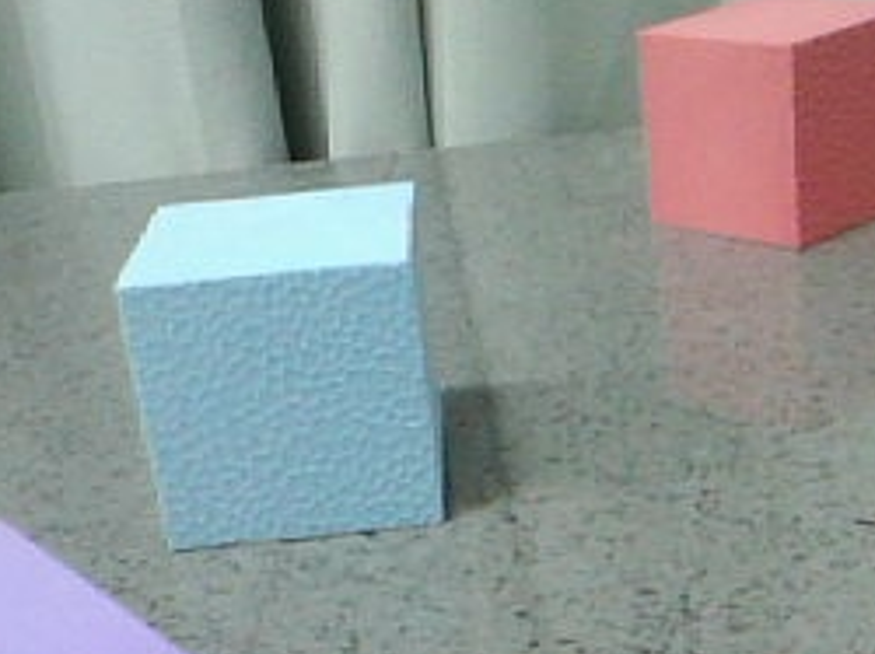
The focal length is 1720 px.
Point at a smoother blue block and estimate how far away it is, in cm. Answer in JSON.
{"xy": [271, 313], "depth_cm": 35.0}
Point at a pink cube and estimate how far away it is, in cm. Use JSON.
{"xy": [785, 103], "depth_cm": 49.0}
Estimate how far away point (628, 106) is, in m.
0.697
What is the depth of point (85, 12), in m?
0.660
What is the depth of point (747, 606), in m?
0.324
